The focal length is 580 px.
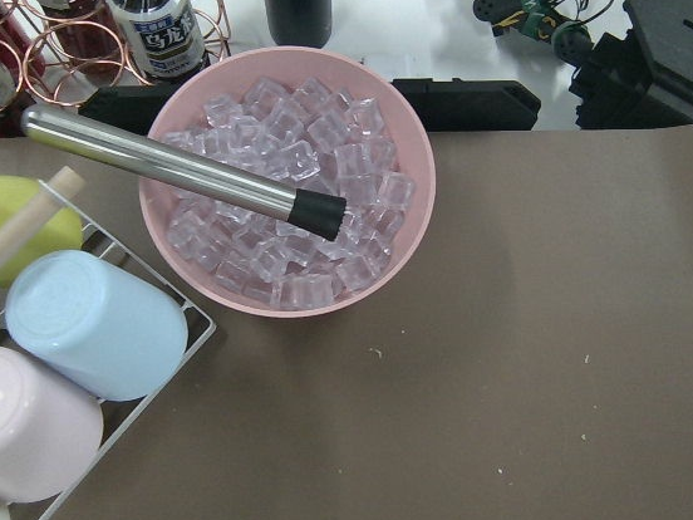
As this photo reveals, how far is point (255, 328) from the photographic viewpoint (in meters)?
0.46

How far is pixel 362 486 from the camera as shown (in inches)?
16.78

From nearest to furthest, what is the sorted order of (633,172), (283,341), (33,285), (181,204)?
(33,285), (181,204), (283,341), (633,172)

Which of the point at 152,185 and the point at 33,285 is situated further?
the point at 152,185

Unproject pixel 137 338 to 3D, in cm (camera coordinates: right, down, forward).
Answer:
(-11.5, 4.3, 32.5)

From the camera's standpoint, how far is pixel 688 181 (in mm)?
503

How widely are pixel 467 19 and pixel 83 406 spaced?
569 mm

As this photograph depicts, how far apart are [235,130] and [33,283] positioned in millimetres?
178

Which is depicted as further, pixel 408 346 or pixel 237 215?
pixel 408 346

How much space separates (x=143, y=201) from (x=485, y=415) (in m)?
0.29

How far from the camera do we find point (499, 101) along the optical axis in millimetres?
483

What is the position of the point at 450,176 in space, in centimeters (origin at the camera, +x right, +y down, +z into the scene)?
(8.9, -7.2, 49.8)

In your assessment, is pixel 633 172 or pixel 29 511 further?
pixel 633 172

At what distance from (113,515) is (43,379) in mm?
164

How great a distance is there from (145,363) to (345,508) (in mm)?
186

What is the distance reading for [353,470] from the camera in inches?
16.90

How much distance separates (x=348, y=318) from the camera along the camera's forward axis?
0.46m

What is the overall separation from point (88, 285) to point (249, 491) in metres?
0.20

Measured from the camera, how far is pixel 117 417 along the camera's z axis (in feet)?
1.43

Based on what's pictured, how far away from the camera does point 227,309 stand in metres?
0.46

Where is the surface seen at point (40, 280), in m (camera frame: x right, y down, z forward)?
(-0.158, 0.011, 0.306)

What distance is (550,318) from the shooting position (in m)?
0.47

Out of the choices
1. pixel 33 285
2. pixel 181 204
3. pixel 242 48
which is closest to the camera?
pixel 33 285
